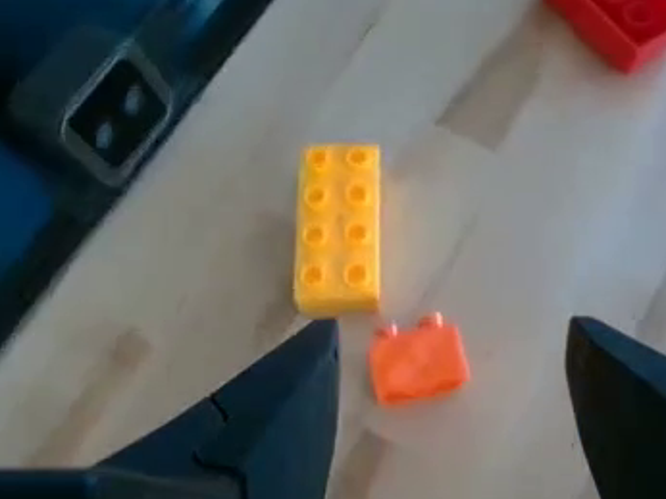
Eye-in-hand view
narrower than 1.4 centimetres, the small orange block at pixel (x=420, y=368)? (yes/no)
No.
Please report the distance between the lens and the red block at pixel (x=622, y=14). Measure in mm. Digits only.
274
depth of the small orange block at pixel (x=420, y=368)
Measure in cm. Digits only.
21.1
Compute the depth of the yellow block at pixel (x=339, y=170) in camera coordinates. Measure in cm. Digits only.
24.9
